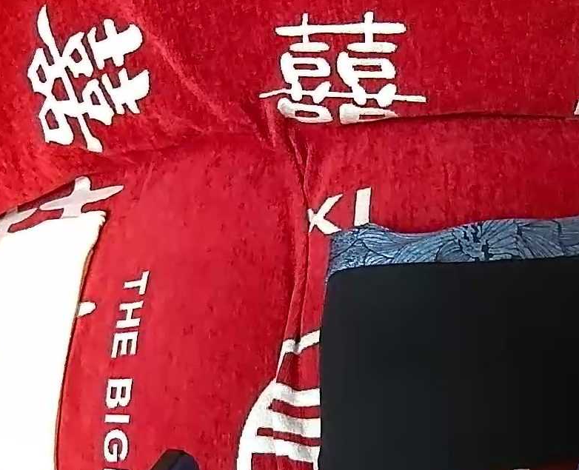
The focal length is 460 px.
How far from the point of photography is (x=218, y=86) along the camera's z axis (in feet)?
1.649

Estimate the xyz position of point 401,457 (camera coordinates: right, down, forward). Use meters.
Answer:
(0.075, 0.154, 0.286)

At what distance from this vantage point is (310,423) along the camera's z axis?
0.390 metres

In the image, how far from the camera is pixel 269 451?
385 millimetres

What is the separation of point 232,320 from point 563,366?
31.2 centimetres

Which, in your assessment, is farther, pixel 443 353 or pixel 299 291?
pixel 299 291

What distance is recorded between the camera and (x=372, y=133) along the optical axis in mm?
545

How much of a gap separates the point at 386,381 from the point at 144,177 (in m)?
0.452

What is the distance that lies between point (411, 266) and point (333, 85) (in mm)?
256

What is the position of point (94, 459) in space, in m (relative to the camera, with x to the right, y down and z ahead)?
(-0.218, 0.219, 0.413)

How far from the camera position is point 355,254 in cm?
35.2

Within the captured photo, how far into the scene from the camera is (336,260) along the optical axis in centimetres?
36.1

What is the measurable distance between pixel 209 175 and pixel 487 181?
33.3 cm

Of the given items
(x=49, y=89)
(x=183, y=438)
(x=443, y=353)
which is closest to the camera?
(x=443, y=353)

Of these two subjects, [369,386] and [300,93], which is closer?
[369,386]

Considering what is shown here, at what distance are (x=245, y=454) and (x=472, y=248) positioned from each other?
0.884 feet

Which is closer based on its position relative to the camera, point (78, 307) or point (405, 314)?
point (405, 314)

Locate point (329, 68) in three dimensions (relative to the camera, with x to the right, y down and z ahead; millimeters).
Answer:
(37, -188, 494)

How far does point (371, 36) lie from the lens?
45.5cm

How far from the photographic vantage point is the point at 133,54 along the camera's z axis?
0.484 meters

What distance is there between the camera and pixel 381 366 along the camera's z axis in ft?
1.023

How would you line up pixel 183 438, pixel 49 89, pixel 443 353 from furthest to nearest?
pixel 49 89
pixel 183 438
pixel 443 353

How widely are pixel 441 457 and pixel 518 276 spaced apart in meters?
0.145
